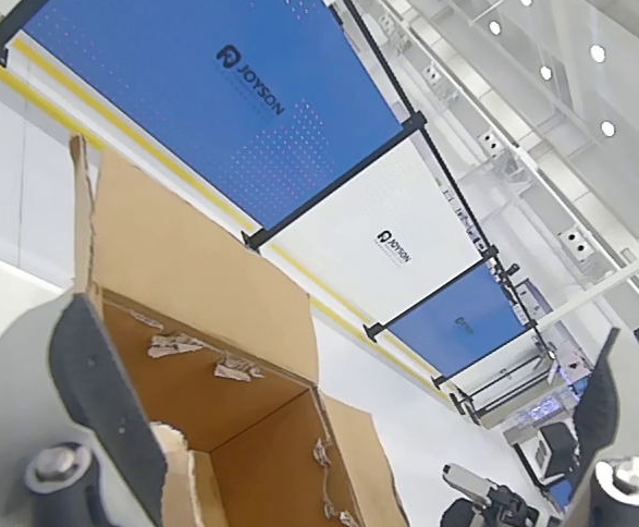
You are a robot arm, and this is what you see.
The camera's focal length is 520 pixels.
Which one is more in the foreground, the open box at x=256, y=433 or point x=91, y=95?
The open box at x=256, y=433 is the nearer one.
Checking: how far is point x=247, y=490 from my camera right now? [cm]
Point x=247, y=490 sits about 57.5 cm away.
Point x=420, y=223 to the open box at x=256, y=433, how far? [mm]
2817 mm
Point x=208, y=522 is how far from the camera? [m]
Estimated at 0.550 m.
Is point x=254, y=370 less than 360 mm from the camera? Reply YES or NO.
NO
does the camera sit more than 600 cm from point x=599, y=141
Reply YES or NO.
YES
